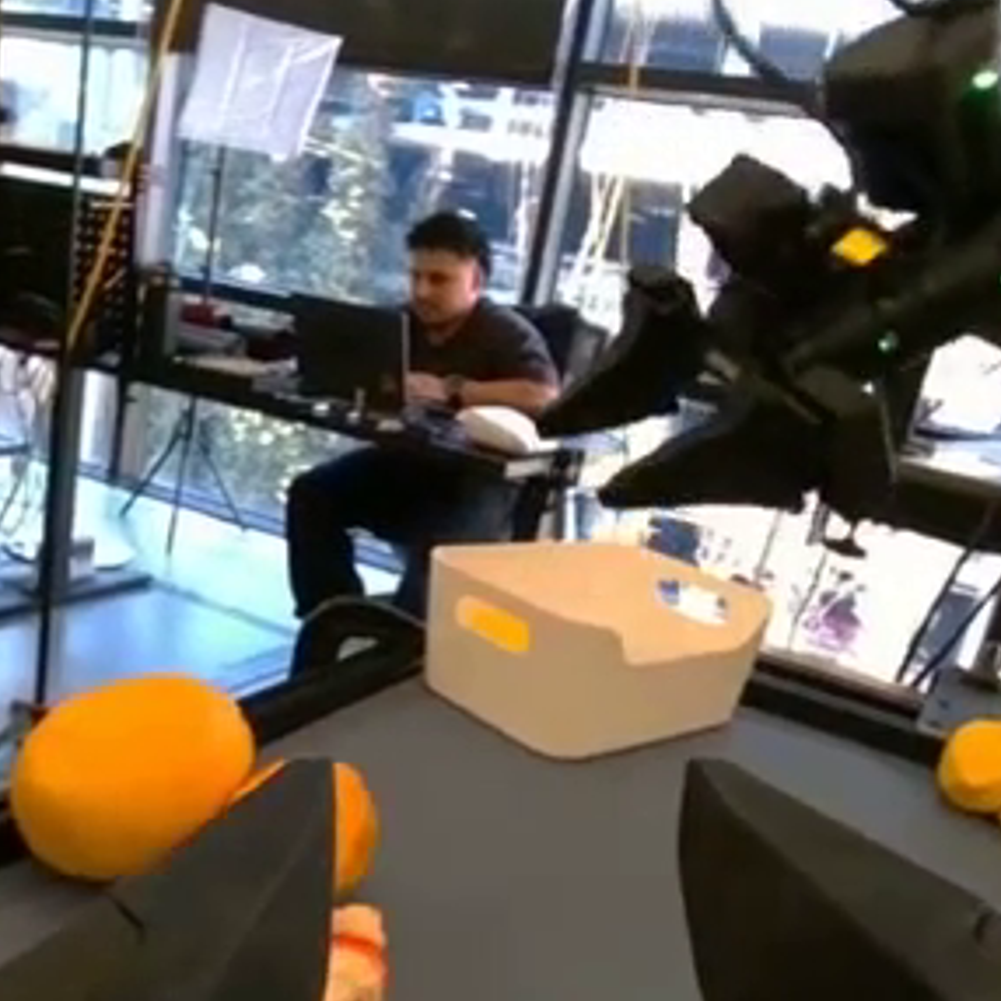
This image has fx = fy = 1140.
In reality, the white basket is 7.9in wide.
In this photo, of the orange fruit at [134, 754] and the white basket, the more distant one is the white basket.
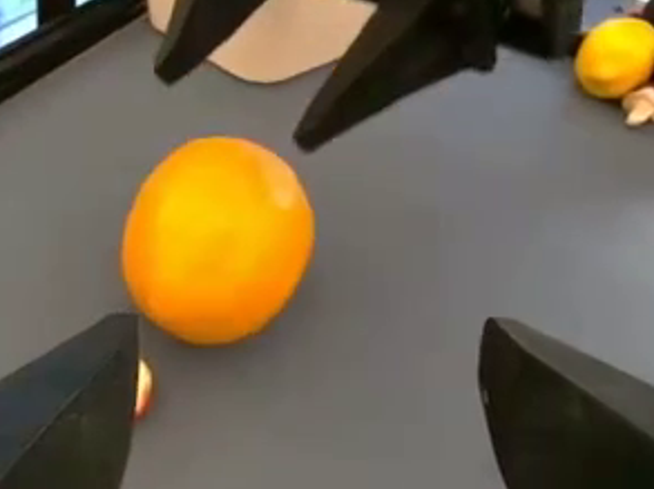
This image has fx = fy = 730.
In reality, the orange fruit at [217, 242] is 2.7in wide.
